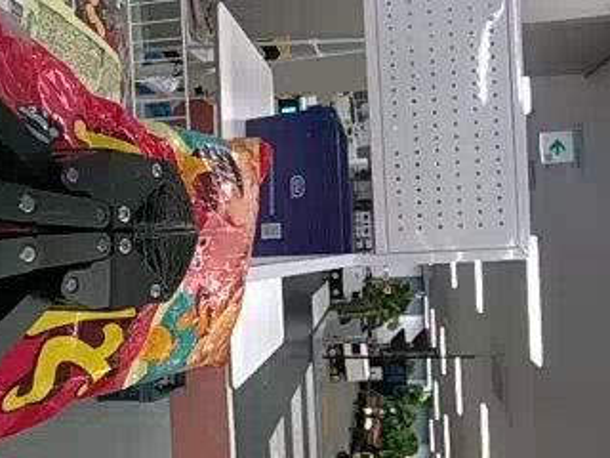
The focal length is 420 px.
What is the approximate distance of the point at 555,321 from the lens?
10.689 ft

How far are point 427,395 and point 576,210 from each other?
488.3 cm

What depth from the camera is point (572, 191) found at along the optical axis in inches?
114.89

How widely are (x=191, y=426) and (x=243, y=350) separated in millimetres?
1407

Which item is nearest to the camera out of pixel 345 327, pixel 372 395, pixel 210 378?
pixel 210 378

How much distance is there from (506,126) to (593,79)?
9.155 feet

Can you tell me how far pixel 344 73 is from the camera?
250.6cm

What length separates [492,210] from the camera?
1.642 ft

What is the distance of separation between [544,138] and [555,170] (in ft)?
1.03

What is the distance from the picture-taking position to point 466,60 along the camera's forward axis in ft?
1.64

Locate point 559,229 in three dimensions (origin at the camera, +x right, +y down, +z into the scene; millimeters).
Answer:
(2039, 7, 3155)

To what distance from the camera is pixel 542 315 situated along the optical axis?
3.55 m

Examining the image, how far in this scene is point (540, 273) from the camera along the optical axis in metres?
3.55

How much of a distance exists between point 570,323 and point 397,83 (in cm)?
327.5

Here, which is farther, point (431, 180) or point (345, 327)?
point (345, 327)

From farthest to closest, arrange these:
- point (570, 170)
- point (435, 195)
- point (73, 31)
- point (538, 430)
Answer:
point (538, 430)
point (570, 170)
point (435, 195)
point (73, 31)

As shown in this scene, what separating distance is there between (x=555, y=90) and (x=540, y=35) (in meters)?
1.04

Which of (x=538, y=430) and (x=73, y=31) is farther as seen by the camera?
(x=538, y=430)

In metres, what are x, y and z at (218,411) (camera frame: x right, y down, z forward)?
(-0.500, 1.061, 2.451)

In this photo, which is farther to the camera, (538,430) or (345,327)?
(345,327)

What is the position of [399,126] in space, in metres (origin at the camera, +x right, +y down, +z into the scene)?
(0.120, -0.130, 0.517)

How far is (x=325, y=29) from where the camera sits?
223.6 cm

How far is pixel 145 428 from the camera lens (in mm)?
2234
